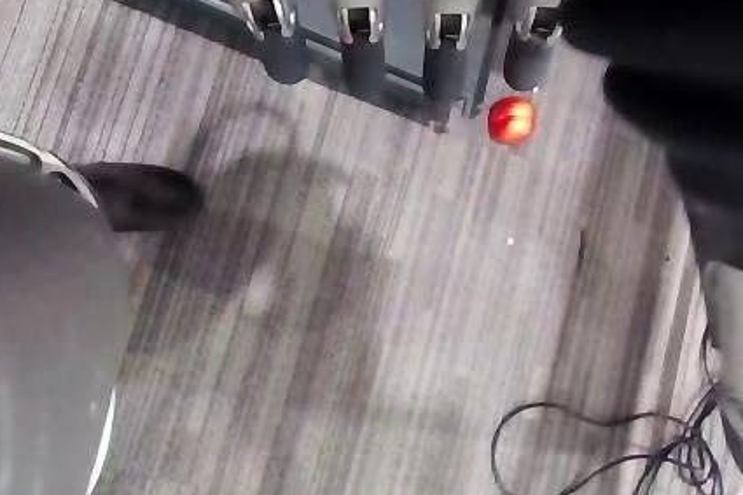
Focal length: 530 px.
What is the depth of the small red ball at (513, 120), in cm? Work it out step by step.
Physical span: about 5.9 cm
Endpoints: (488, 120), (535, 120)
Span in the image = 535 - 488 = 47 px
Distance from the camera = focal length * physical span / span in the image = 530 * 5.9 / 47 = 66.5 cm
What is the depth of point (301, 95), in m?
0.611
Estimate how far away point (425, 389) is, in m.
0.661
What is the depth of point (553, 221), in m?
0.731
